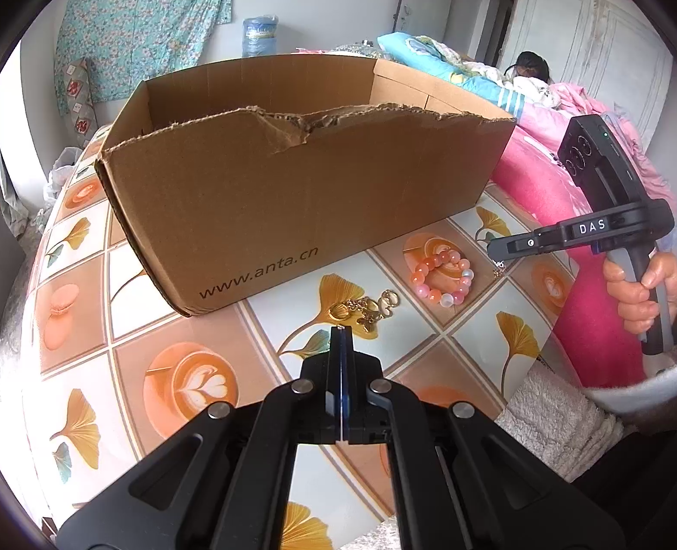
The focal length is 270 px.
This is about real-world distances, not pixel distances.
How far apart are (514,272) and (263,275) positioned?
0.219 m

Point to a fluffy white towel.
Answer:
(555,417)

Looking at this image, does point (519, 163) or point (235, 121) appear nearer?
point (235, 121)

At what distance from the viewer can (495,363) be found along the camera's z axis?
0.152m

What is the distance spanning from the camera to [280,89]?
0.254 meters

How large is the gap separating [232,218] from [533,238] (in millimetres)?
208

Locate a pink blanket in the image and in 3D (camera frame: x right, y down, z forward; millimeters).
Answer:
(536, 185), at (306, -136, 306)

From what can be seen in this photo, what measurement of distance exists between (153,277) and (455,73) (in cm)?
85.8

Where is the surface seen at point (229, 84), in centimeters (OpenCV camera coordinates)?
(-12.1, -20.9, 21.7)

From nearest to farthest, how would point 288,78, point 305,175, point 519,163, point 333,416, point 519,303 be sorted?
point 333,416, point 305,175, point 519,303, point 288,78, point 519,163

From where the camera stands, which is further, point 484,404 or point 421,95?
point 421,95

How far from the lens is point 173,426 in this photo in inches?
4.13

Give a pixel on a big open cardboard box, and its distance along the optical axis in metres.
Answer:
(295, 189), 0.117 metres

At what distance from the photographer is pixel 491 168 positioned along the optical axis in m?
0.217

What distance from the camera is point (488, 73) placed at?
657 millimetres

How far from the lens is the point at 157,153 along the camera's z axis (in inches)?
2.64

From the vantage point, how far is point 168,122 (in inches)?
8.13

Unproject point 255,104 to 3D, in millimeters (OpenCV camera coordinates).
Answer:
(-98, -199, 252)

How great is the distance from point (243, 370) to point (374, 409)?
8.8 centimetres

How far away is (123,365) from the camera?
0.386ft
